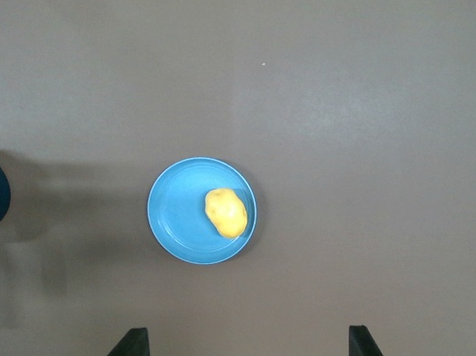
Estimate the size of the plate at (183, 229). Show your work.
True size ≈ 19.8 cm
Opposite edges: (147, 210), (256, 210)
Apparent size = 256 - 147 = 109 px
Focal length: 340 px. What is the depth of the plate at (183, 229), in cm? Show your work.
Distance from the camera = focal length * true size / apparent size = 340 * 19.8 / 109 = 61.8 cm
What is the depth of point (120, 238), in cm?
65.4
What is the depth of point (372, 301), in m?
0.676
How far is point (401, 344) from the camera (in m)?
0.693
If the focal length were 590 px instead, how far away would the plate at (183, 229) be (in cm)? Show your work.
Distance from the camera = focal length * true size / apparent size = 590 * 19.8 / 109 = 107.2 cm
